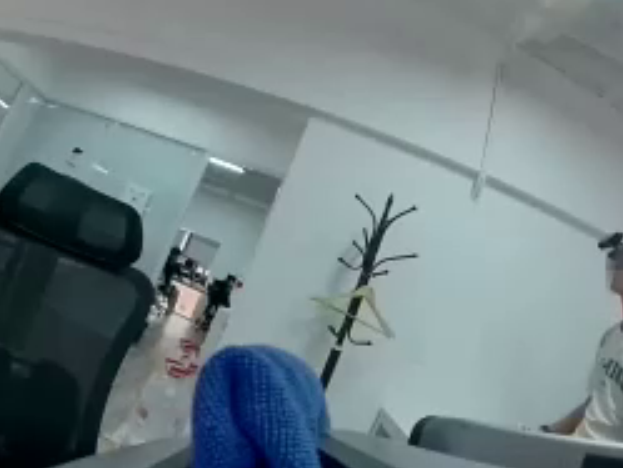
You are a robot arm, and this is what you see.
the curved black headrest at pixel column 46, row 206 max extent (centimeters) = 34.6
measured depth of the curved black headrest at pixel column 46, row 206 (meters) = 0.809
